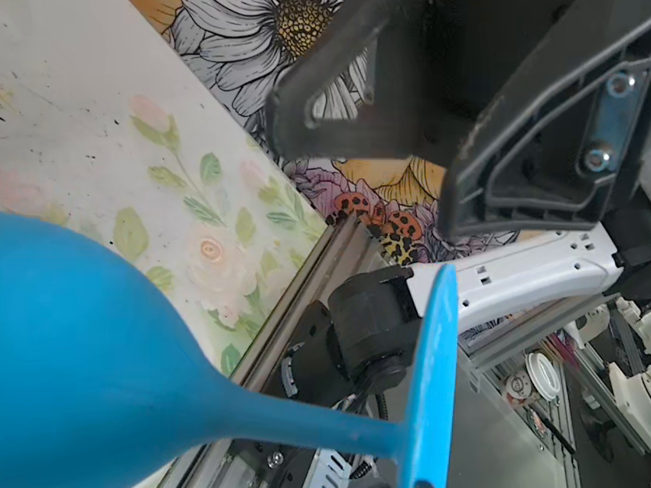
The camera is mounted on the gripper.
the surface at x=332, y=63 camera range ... 13.3 centimetres
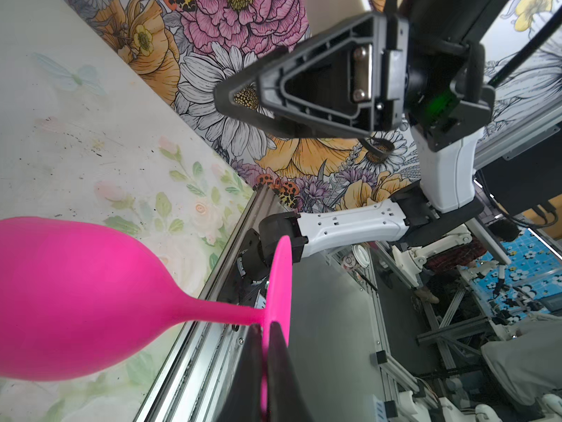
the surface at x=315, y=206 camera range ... 75.8 centimetres
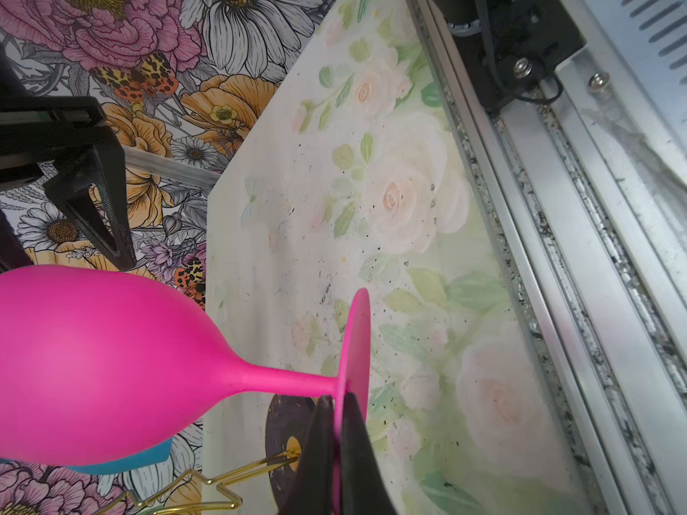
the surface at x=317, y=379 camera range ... 10.9 centimetres
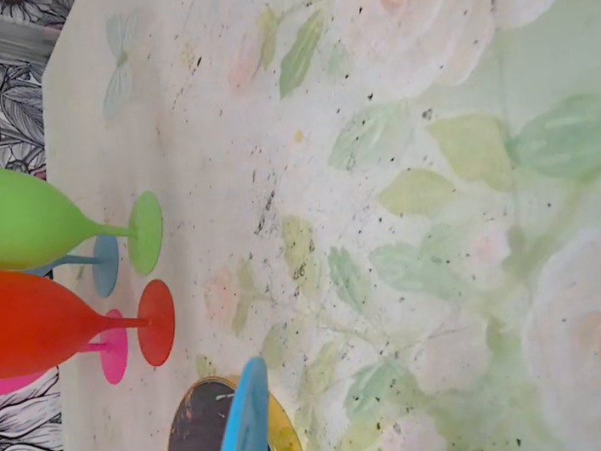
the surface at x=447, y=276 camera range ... 28.2 centimetres
